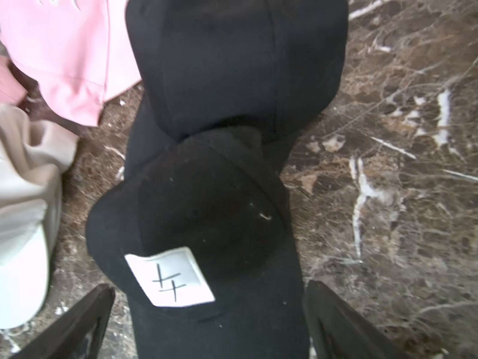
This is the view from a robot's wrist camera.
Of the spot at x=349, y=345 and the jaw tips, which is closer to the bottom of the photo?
The spot at x=349, y=345 is closer to the bottom edge than the jaw tips.
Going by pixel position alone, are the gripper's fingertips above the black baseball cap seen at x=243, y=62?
No.
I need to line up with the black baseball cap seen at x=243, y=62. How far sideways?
For the fingers to line up with the black baseball cap seen at x=243, y=62, the hand should shift 0.020 metres to the right.
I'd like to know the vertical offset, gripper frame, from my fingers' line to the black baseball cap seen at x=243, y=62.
In the wrist view, the vertical jog that puts the tool tip in line with the black baseball cap seen at x=243, y=62 is 0.092 metres up.
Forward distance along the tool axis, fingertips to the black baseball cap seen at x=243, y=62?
The approach-axis offset between the TCP and the black baseball cap seen at x=243, y=62 is 0.080 metres.
